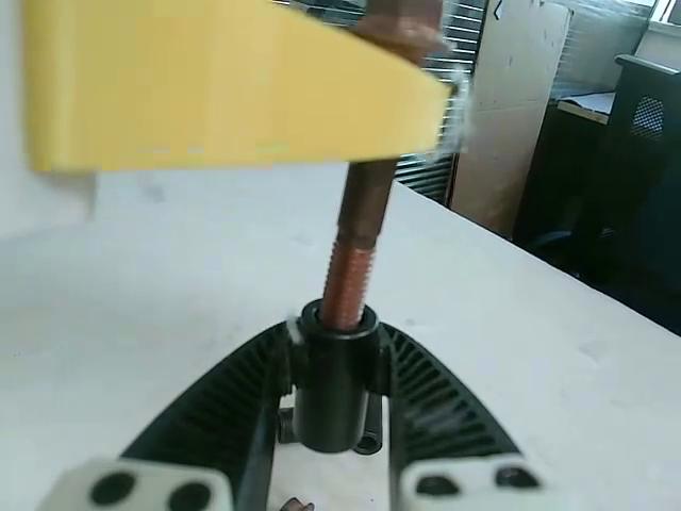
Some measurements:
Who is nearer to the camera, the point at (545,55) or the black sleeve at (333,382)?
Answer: the black sleeve at (333,382)
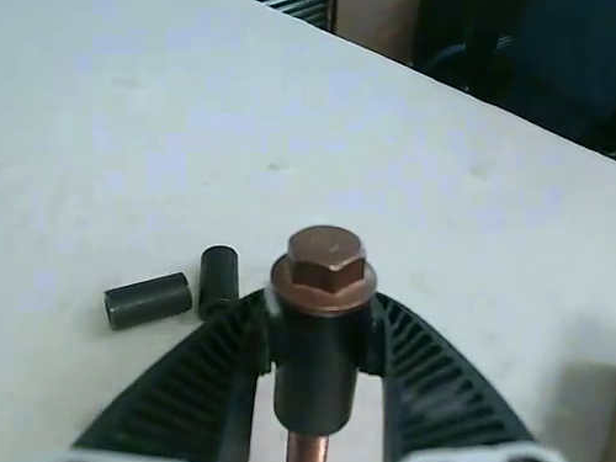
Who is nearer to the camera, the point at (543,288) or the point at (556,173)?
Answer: the point at (543,288)
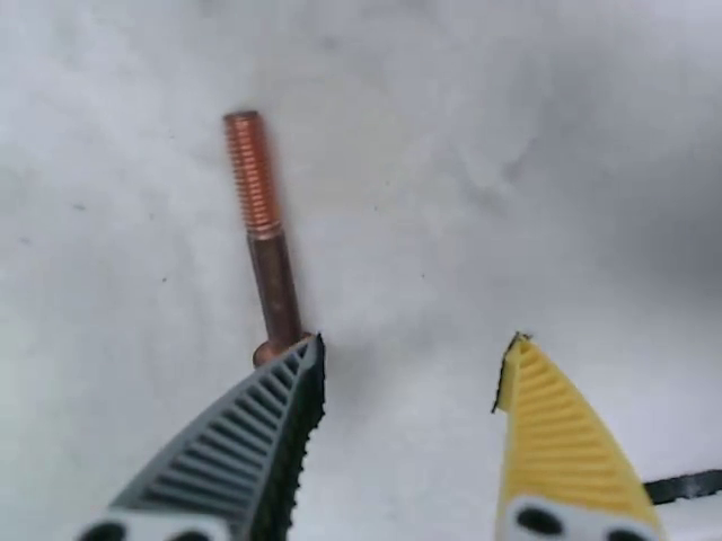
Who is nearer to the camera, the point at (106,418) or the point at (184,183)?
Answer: the point at (184,183)
